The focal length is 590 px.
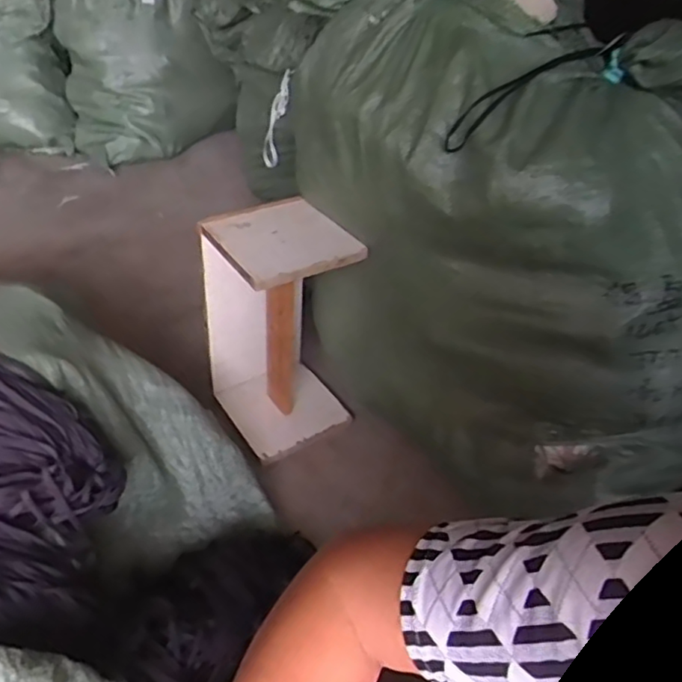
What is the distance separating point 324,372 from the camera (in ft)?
4.32

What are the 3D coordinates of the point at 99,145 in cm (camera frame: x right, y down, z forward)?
(-95.6, -77.3, 228.0)

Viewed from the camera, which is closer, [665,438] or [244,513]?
[665,438]

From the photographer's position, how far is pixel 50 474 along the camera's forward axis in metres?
0.71

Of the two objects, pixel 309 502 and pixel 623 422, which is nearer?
pixel 623 422

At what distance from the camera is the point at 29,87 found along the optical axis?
7.042ft

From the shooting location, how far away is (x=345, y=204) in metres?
0.97

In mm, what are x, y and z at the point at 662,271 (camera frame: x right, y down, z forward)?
(402, -87, 740)

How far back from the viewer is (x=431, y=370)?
0.97 meters

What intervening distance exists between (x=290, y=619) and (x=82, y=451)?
1.696 ft

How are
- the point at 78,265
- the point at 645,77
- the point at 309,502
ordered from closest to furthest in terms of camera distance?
the point at 645,77
the point at 309,502
the point at 78,265

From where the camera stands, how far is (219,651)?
76.6cm

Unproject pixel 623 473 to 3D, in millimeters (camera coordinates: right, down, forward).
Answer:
(406, 189, 873)

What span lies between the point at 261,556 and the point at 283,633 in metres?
0.60

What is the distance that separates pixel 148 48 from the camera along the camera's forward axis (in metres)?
2.18

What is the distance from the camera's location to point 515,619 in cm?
26.4

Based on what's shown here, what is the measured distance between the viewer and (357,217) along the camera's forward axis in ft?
3.15

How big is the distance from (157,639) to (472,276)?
0.61m

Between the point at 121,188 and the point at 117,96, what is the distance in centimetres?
44.4

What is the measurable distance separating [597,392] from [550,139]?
34.8cm

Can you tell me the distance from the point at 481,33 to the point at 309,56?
32.9cm

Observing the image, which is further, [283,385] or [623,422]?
[283,385]

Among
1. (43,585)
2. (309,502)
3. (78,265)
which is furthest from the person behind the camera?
(78,265)
